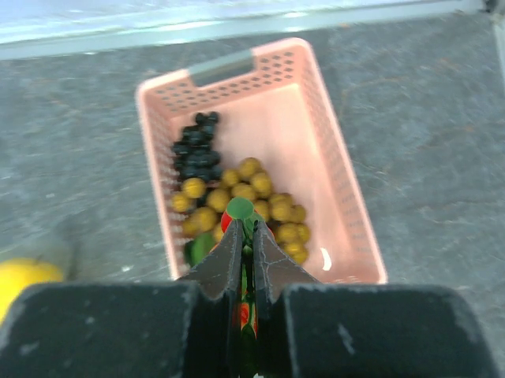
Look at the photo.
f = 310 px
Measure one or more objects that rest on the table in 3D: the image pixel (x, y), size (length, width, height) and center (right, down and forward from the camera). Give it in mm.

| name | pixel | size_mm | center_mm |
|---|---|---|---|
| yellow object | [298, 213] | [20, 17, 62] | [54, 31, 370] |

